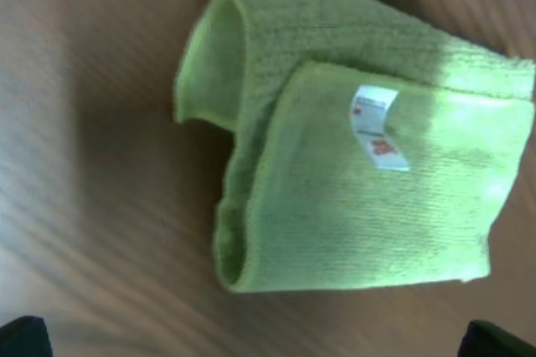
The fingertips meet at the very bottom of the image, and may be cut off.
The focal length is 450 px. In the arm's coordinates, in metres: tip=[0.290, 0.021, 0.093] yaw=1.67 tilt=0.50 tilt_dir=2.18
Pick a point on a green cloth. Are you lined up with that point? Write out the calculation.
Green cloth: pixel (334, 223)
Going straight down, the gripper lands at: (140, 212)
Gap right in the picture ≈ 0.071 m
Gap up in the picture ≈ -0.002 m
Picture right, in the arm's axes = (cos(yaw), sin(yaw)) = (cos(1.67), sin(1.67)) = (-0.099, 0.995)
Picture up, in the arm's axes = (-sin(yaw), cos(yaw)) = (-0.995, -0.099)
Move = gap right · picture right + gap up · picture up = 0.071 · (-0.099, 0.995) + (-0.002) · (-0.995, -0.099) = (-0.005, 0.071) m
Goal = tip + move = (0.290, 0.021) + (-0.005, 0.071) = (0.285, 0.092) m
Distance to move = √((-0.005)² + 0.071²) = 0.071 m
Lined up (within 0.02 m)? 0.071 ≥ 0.02, so no
